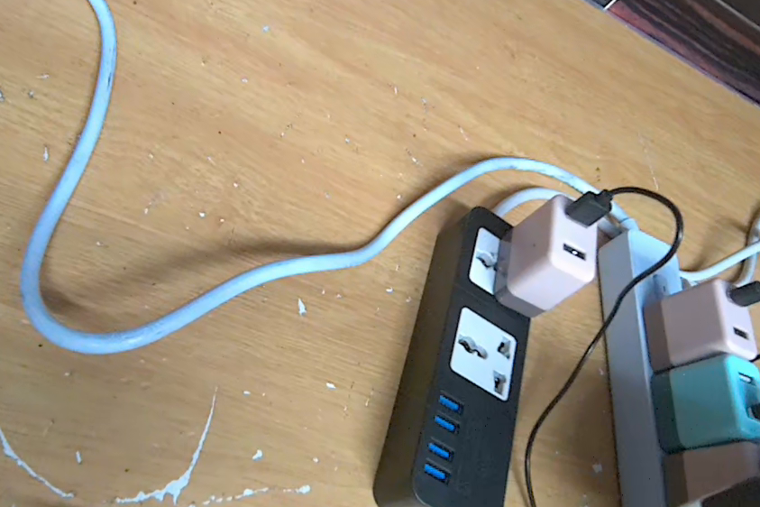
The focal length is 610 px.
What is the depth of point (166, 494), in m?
0.241
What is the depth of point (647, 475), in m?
0.322
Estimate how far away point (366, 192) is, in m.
0.340
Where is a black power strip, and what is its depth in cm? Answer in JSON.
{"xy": [440, 485], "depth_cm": 25.8}
